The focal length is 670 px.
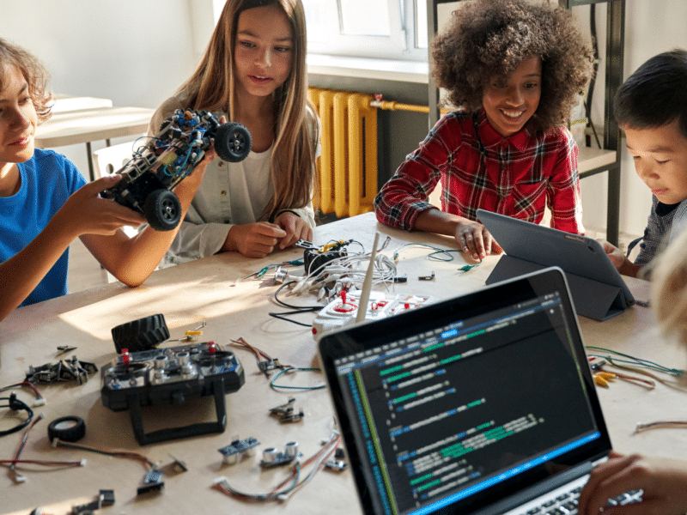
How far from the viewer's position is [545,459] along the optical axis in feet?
2.20

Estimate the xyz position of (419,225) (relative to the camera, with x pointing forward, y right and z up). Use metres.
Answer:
(1.58, 0.18, 0.08)

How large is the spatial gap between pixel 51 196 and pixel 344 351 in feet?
3.70

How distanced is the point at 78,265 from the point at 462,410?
3.03 m

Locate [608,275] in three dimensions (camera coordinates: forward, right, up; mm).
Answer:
(1096, 433, -30)

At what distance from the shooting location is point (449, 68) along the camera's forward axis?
6.23 feet

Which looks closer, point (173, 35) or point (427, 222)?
point (427, 222)

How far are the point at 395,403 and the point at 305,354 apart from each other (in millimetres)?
435

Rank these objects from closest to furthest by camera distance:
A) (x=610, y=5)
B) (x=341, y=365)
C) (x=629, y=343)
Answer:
(x=341, y=365) < (x=629, y=343) < (x=610, y=5)

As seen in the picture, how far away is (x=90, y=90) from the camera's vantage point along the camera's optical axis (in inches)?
146

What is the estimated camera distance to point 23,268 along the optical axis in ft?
3.85

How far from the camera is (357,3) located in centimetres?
346

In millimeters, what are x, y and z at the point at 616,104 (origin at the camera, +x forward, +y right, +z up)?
(1490, 607, 341)

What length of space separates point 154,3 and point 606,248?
3.28 meters

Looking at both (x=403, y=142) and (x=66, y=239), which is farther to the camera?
(x=403, y=142)

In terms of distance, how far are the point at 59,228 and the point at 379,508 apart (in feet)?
2.75

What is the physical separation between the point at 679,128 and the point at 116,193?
112cm

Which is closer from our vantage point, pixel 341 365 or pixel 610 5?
pixel 341 365

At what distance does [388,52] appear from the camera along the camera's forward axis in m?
3.36

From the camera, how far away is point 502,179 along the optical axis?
5.83 feet

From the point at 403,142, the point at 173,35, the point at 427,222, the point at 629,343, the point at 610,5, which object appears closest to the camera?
the point at 629,343

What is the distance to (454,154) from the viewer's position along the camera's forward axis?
1.81m

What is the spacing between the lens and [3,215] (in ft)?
4.63
